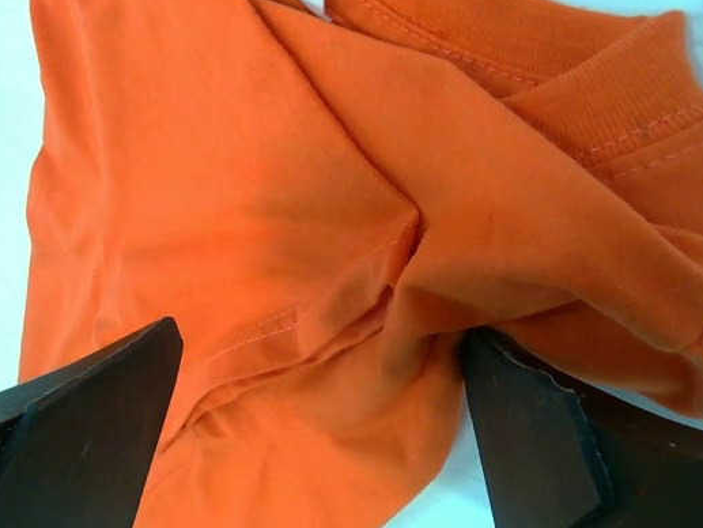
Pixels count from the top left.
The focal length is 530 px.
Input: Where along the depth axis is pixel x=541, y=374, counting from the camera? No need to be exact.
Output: Approximately 4 inches.
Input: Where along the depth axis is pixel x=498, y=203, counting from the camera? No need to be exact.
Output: Approximately 5 inches.
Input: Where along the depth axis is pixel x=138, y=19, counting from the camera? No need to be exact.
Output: Approximately 7 inches.
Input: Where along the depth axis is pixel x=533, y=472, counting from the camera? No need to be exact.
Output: Approximately 4 inches.
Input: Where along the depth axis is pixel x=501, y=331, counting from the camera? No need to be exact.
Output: Approximately 5 inches.
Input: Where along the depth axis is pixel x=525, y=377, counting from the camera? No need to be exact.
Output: Approximately 4 inches.
